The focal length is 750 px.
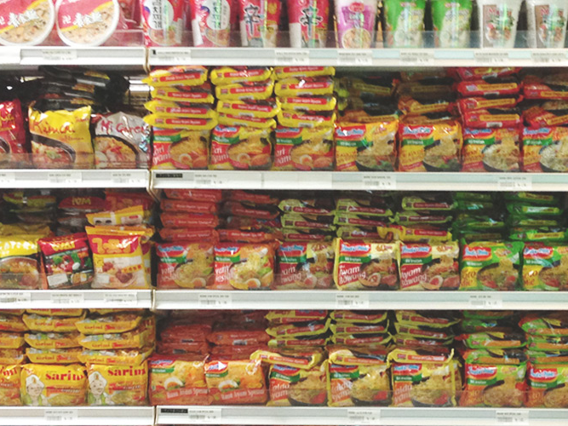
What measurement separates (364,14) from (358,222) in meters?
0.63

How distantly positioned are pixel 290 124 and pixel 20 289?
0.89 meters

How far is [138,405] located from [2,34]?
1097 millimetres

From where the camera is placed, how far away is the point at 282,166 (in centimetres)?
209

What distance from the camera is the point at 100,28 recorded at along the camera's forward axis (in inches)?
78.8

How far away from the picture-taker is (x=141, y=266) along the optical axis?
2139 millimetres

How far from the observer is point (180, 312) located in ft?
8.27

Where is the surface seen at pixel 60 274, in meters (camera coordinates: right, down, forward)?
(-0.63, 0.17, 2.14)

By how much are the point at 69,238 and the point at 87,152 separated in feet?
0.82

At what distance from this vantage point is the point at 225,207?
233 cm

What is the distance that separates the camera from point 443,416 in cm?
216

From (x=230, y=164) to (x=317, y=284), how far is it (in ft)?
1.43

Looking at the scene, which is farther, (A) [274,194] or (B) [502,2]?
(A) [274,194]

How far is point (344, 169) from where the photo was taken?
2089mm

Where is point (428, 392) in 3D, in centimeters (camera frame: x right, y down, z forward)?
(42, 52, 216)

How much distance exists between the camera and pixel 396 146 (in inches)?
82.8

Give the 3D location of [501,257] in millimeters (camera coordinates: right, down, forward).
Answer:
(619, 127, 2115)

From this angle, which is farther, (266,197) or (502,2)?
(266,197)

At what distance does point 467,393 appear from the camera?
216 centimetres

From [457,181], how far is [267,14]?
683 millimetres
